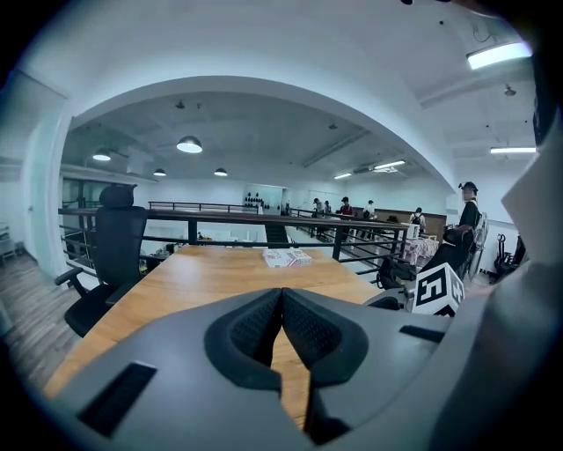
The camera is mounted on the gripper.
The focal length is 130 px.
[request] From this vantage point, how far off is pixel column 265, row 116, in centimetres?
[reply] Roughly 336.6 cm.
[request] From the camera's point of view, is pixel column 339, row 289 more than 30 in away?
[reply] No
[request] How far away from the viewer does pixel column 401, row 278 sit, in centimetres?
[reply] Its depth is about 113.1 cm.
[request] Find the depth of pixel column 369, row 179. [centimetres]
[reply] Roughly 549.3 cm from the viewpoint.
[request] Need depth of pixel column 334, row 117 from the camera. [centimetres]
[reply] Estimated at 304.6 cm.
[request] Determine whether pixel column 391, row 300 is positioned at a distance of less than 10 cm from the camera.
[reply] No
